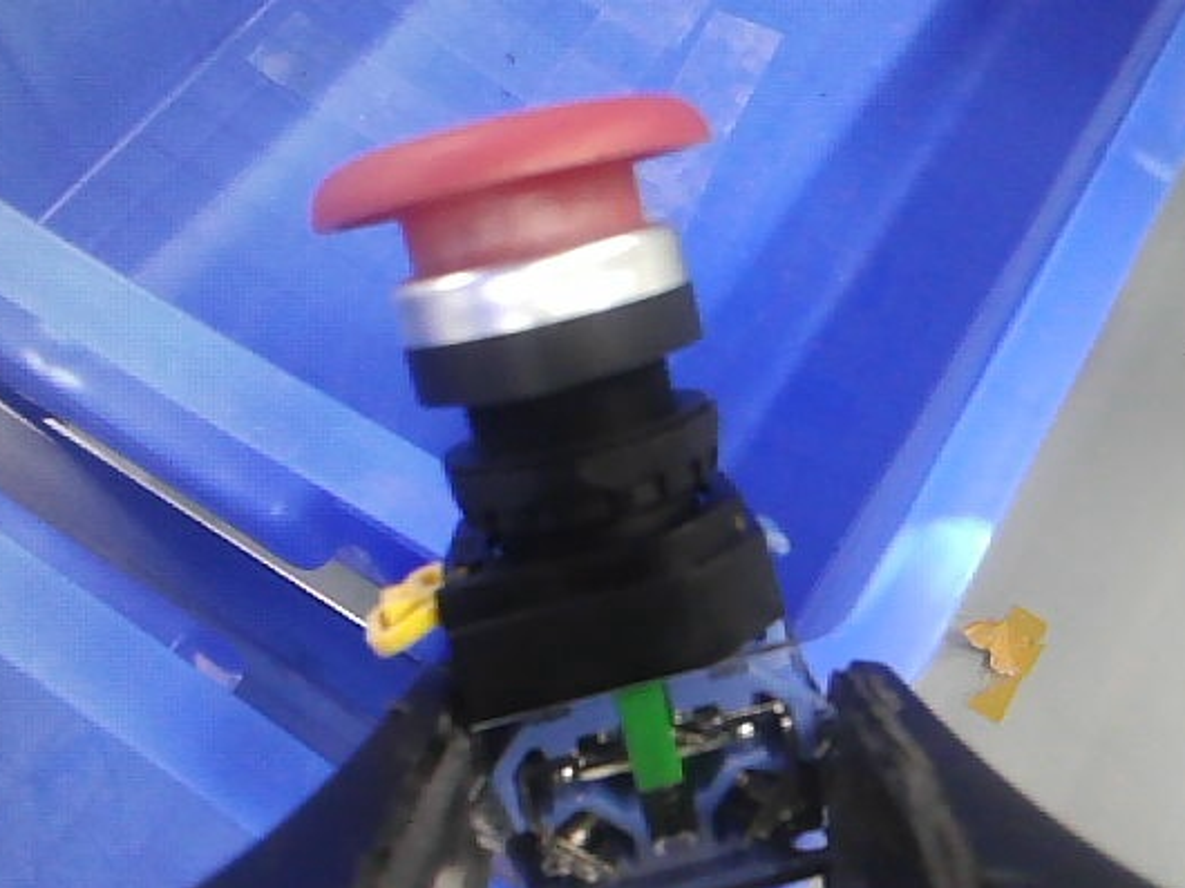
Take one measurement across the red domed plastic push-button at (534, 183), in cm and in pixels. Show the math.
Actual span ≈ 3.3 cm
Endpoints: (367, 225), (701, 142)
Span in pixels = √((701 - 367)² + (225 - 142)²) = 344 px
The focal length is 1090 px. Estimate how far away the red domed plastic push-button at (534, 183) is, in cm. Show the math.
Distance from the camera = focal length × actual span / span in pixels = 1090 × 3.3 / 344 = 10.5 cm
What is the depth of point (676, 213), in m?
0.417
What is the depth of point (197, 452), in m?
0.204
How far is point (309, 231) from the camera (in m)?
0.396
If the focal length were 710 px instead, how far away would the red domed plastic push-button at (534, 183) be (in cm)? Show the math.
Distance from the camera = focal length × actual span / span in pixels = 710 × 3.3 / 344 = 6.8 cm
